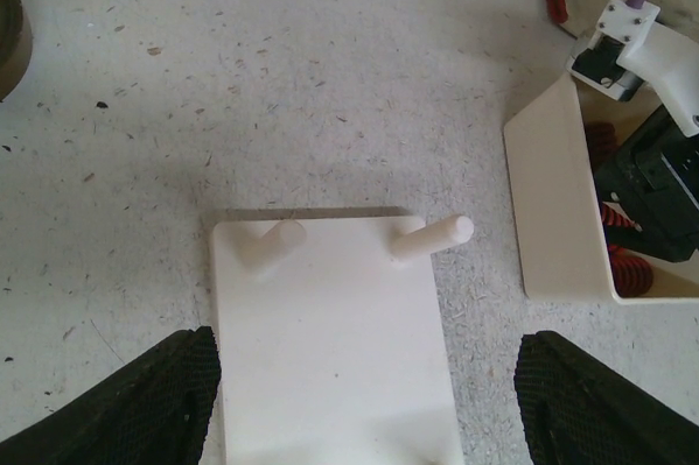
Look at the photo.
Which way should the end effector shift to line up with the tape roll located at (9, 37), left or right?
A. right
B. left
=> B
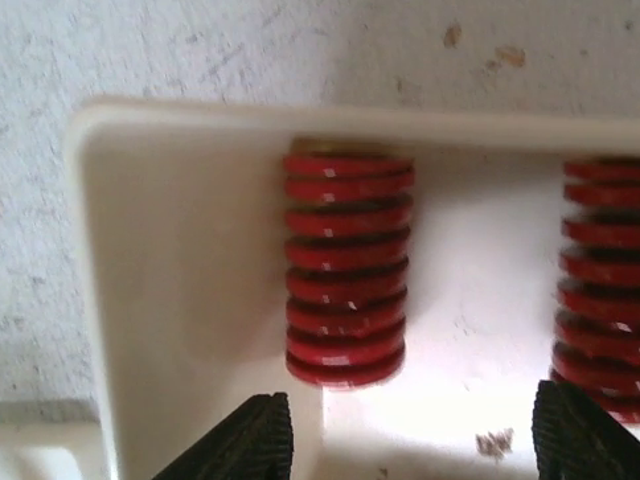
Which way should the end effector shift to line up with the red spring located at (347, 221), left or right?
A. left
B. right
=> A
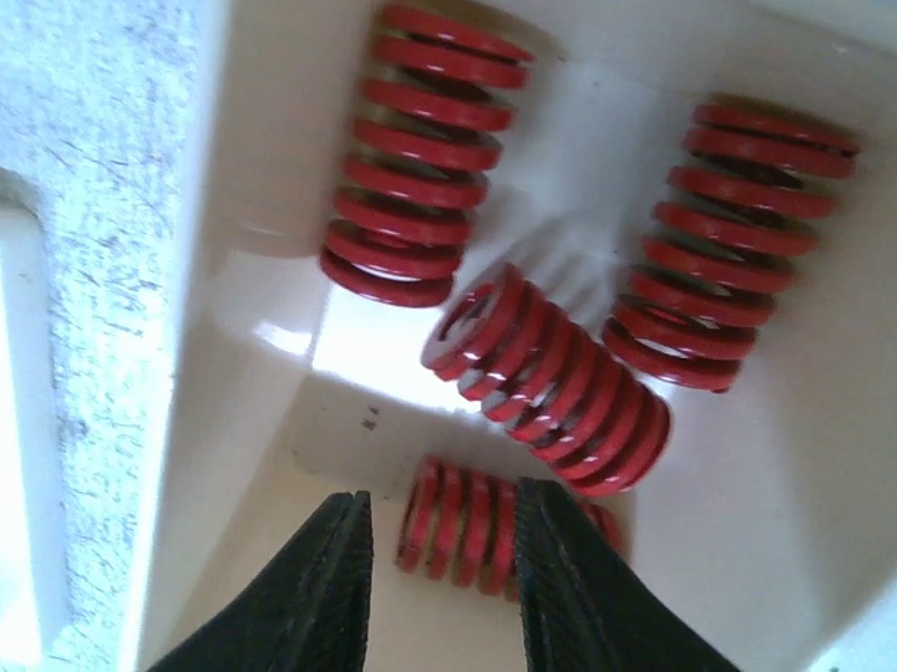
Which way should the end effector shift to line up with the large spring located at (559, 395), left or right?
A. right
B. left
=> A
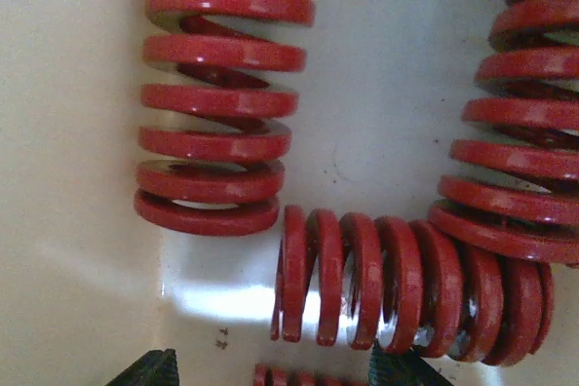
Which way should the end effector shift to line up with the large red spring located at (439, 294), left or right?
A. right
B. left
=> A
